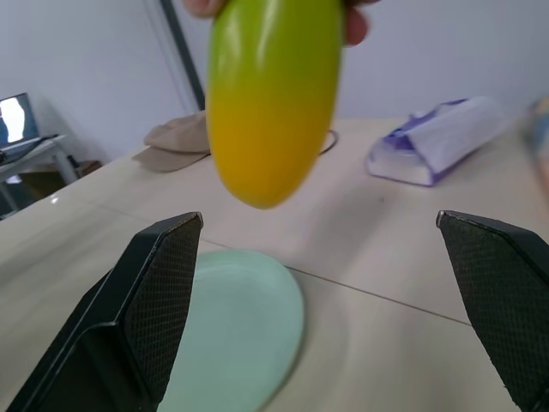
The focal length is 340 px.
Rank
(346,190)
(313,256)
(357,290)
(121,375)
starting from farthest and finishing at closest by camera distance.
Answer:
(346,190) > (313,256) > (357,290) > (121,375)

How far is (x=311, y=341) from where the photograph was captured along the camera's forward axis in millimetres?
263

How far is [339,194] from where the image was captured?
44.8cm

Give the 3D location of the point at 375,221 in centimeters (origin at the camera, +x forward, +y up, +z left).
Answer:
(37.8, -1.7, -11.8)

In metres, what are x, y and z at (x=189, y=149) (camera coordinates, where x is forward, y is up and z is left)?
(0.664, 0.110, 0.158)

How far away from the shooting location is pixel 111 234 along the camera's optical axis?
0.508 m

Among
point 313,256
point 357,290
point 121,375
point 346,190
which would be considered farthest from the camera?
point 346,190

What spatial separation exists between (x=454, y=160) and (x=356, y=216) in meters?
0.139

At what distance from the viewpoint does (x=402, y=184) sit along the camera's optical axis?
42.4cm

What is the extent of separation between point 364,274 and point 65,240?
0.466m

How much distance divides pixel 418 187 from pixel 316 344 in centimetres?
24.7

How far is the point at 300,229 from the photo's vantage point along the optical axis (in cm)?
40.0

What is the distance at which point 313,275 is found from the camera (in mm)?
330

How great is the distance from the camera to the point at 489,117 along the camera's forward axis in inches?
16.34

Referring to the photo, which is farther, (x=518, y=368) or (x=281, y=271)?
(x=281, y=271)

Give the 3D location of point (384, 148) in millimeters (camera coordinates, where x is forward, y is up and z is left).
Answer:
(423, 72, -144)

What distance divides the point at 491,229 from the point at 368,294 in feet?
0.743

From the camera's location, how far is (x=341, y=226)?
1.264 ft

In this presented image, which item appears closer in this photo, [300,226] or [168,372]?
[168,372]

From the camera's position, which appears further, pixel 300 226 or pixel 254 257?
pixel 300 226

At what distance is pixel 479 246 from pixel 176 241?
73mm

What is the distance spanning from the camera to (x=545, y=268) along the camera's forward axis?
0.064 m

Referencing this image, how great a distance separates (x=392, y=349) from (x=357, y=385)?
3.8 cm
